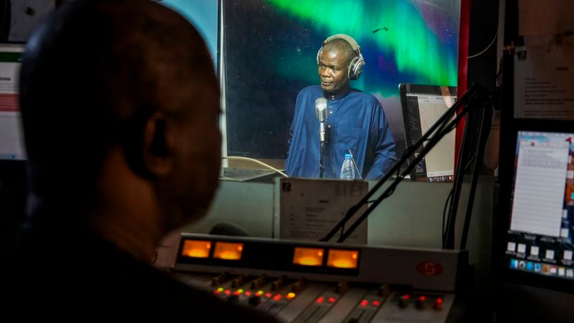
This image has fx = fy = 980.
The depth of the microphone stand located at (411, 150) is 2.7 meters.
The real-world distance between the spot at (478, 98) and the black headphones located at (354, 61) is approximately 1.4 meters.
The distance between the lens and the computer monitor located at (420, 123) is 3.9 meters.
